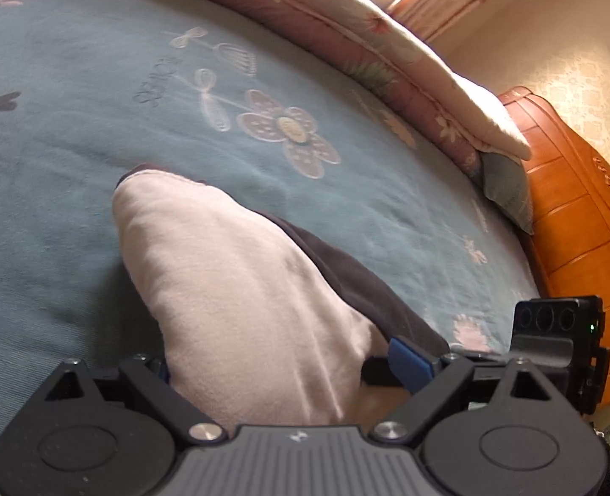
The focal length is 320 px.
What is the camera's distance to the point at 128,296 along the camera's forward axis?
200mm

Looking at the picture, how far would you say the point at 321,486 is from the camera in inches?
1.64

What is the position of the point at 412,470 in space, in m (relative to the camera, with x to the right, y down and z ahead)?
(0.020, 0.040, 0.044)

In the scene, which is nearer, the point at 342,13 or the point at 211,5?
the point at 211,5

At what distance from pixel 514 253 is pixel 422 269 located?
0.880 meters

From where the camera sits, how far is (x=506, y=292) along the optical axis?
0.761 metres

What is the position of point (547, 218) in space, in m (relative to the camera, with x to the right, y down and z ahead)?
(1.147, -0.154, 1.167)

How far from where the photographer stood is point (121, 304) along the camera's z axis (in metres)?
0.194

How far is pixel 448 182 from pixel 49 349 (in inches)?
38.27

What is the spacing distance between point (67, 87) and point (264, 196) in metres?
0.269

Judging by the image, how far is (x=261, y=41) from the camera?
58.8 cm

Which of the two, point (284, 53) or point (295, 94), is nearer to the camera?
point (295, 94)

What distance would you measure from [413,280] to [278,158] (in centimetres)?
26.0

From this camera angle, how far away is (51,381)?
0.064 m

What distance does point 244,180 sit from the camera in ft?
1.092

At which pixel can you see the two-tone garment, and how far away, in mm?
(225, 267), 125 mm

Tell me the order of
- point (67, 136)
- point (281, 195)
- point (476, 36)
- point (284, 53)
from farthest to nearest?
point (476, 36) → point (284, 53) → point (281, 195) → point (67, 136)

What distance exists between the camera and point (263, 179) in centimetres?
35.5

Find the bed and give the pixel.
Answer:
(68, 169)
